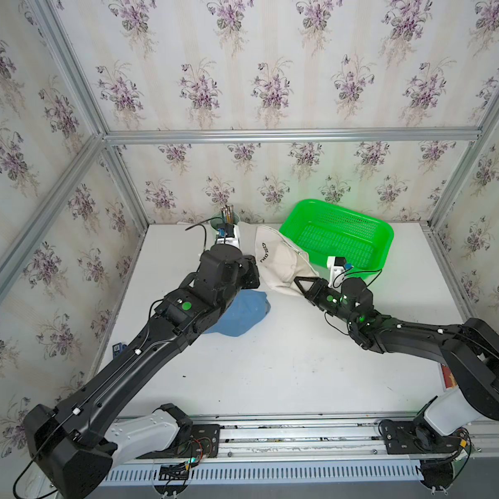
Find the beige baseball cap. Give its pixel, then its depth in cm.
(280, 262), 86.0 cm
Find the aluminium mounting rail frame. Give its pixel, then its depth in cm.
(352, 448), 73.7 cm
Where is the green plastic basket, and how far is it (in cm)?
(364, 244), 115.9 cm
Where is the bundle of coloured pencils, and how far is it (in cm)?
(227, 211), 102.2 cm
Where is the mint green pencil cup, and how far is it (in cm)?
(221, 228), 60.4 cm
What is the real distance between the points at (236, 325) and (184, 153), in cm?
60.8
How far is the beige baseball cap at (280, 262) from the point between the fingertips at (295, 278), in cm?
6.4
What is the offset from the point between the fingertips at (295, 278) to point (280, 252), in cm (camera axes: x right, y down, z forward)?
-4.0, -7.1, 2.6
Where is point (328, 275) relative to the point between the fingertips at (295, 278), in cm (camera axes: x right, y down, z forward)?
8.4, -1.1, -5.6
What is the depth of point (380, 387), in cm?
83.4
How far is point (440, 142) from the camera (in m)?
1.025
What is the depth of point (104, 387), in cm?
41.0
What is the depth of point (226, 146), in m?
1.024
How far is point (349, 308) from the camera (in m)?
0.684
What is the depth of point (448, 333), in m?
0.512
